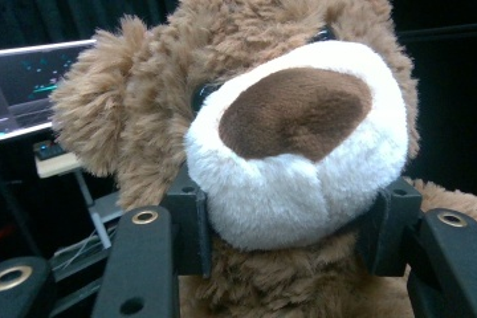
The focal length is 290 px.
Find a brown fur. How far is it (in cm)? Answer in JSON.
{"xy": [300, 110], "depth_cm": 7.9}
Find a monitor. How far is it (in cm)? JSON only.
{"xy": [19, 73], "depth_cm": 122.8}
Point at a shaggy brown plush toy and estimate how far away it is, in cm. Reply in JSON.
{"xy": [259, 90], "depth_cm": 8.4}
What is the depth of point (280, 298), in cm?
8.8
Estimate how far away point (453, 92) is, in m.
1.099
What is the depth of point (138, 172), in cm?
12.2
